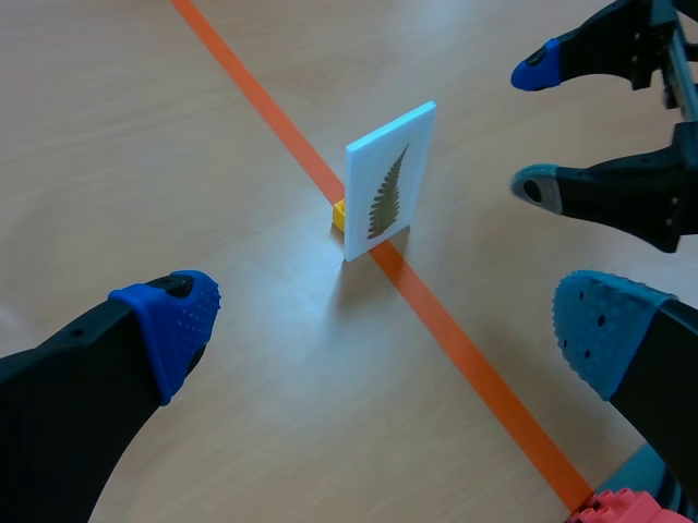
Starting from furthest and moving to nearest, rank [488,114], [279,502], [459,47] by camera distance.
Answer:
1. [459,47]
2. [488,114]
3. [279,502]

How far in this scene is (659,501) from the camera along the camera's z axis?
0.240 metres

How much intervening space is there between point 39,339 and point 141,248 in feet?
0.261

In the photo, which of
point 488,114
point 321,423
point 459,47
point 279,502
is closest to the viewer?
point 279,502

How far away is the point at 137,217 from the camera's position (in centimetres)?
30.2

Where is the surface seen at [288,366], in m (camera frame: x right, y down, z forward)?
(-0.039, 0.059, 0.261)

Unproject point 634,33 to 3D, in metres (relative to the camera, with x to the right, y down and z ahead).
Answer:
(0.154, -0.130, 0.232)

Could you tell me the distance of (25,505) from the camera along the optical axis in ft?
0.202

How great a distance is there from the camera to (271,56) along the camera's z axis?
0.404 m

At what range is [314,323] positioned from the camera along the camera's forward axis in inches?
10.90

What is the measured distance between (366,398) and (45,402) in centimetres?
20.7

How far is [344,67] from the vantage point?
407 millimetres

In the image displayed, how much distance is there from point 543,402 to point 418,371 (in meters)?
0.081

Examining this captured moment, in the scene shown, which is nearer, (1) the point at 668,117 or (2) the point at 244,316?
(2) the point at 244,316

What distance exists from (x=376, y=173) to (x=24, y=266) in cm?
23.4

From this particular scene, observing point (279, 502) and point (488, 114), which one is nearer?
point (279, 502)

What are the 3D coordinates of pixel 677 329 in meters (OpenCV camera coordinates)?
(0.057, 0.011, 0.074)

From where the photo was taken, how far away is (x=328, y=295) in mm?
287

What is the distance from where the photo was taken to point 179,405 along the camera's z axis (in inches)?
9.58

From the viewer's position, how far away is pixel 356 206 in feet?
0.822

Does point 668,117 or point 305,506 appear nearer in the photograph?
point 305,506

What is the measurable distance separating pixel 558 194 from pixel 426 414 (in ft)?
0.471

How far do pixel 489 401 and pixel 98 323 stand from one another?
23.7 cm
